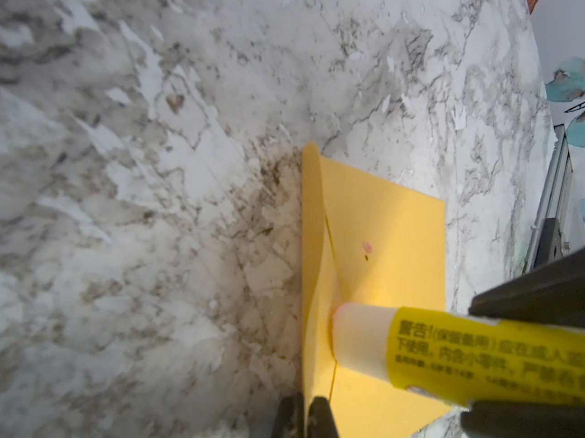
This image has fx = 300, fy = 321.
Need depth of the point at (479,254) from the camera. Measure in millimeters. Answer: Somewhere near 214 mm.
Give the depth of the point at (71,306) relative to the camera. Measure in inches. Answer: About 2.5 in.
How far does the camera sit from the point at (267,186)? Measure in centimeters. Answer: It's 10.1 cm away.
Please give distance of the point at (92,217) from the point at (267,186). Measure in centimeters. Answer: Around 4.9 cm, point to point.
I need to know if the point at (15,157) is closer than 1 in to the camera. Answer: nope
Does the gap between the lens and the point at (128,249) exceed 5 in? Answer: nope
